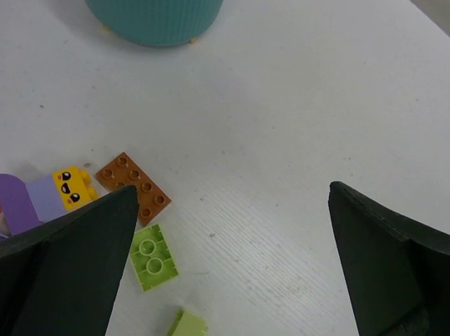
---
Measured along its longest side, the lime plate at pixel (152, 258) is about 4.6 cm.
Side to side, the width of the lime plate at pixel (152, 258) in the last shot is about 3.1 cm.
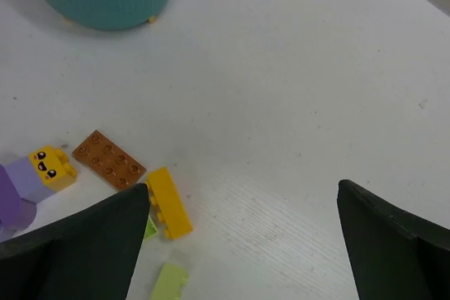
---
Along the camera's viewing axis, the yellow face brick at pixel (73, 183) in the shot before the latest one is 25.8 cm out.
